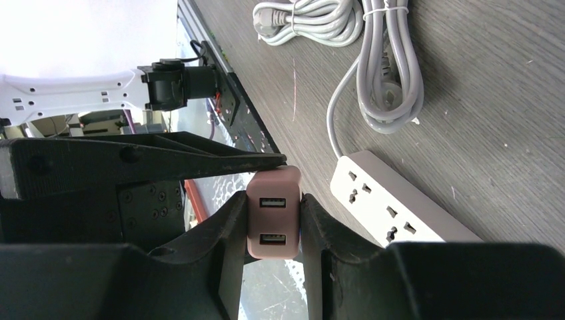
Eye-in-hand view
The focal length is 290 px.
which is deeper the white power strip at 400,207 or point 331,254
white power strip at 400,207
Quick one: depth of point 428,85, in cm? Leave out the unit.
22.2
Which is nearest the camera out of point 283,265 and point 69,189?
point 69,189
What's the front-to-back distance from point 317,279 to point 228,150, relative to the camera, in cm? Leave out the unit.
10.3
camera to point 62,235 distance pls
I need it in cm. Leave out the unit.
12.3
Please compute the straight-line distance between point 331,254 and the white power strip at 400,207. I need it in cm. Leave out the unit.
18.3
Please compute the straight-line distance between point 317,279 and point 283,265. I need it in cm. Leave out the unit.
43.2
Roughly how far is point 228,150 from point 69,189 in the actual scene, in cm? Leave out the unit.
8.8
